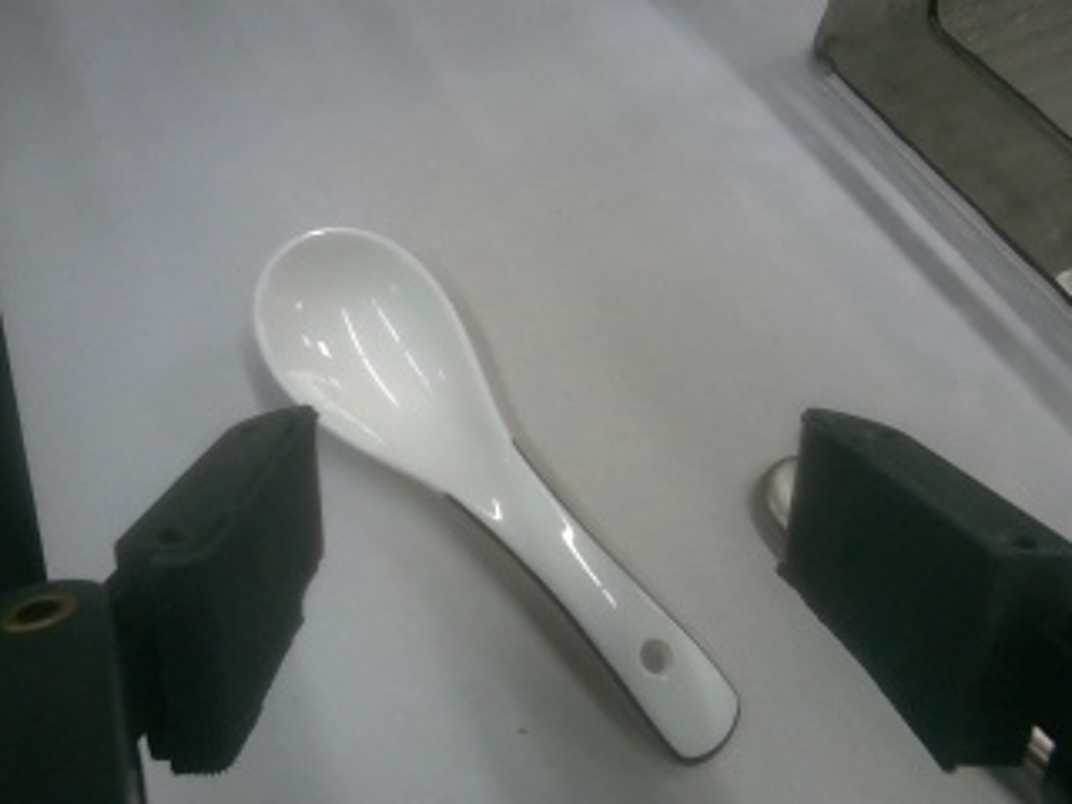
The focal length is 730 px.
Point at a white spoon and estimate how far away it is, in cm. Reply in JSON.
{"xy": [363, 343], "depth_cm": 17.0}
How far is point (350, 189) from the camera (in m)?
0.204
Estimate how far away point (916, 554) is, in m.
0.077
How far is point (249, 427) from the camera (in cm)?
9.3
